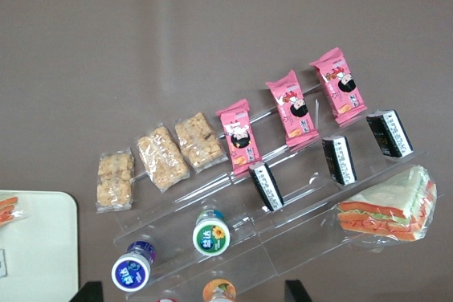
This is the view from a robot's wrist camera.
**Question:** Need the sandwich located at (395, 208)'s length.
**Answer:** Approximately 12.6 centimeters.

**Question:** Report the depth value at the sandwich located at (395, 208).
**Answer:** Approximately 37.6 centimeters.

